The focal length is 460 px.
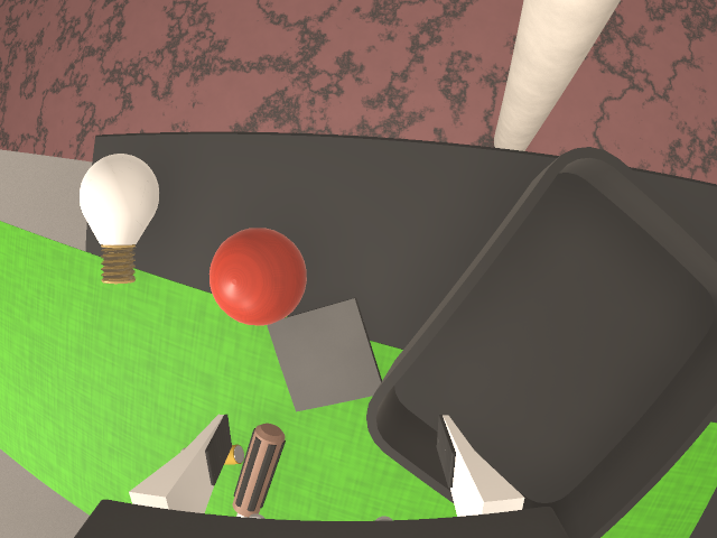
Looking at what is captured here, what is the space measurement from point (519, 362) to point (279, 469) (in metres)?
0.180

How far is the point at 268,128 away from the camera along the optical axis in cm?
128.8

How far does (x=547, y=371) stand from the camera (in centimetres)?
25.2

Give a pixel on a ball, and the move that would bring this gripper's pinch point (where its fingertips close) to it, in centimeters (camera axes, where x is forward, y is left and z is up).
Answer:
(258, 276), offset (5.2, 4.1, 6.5)

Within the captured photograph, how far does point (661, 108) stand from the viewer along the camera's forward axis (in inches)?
40.06

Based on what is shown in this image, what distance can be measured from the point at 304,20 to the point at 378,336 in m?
1.248

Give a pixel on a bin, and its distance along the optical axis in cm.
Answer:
(577, 348), 24.7 cm

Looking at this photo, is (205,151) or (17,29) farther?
(17,29)

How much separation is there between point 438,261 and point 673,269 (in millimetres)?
145

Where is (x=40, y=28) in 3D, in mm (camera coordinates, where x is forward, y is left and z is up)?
(1518, 1413, 1069)

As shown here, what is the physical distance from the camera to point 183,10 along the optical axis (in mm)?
1333

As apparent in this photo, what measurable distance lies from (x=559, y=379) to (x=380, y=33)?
3.903ft

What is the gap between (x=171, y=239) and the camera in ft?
1.017

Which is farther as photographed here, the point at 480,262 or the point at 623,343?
the point at 623,343

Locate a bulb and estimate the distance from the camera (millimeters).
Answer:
(119, 210), 263 millimeters

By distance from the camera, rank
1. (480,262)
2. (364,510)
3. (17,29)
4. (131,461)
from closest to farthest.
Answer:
(480,262) < (364,510) < (131,461) < (17,29)

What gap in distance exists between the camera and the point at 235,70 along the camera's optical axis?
1300mm

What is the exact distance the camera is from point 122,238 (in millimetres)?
275

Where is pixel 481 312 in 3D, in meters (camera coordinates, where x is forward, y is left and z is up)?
(0.259, -0.071, -0.025)

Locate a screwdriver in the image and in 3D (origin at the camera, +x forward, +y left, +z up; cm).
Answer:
(258, 469), at (28.4, 6.7, -13.3)

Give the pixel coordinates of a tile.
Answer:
(326, 355)

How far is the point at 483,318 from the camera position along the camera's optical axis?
259 millimetres
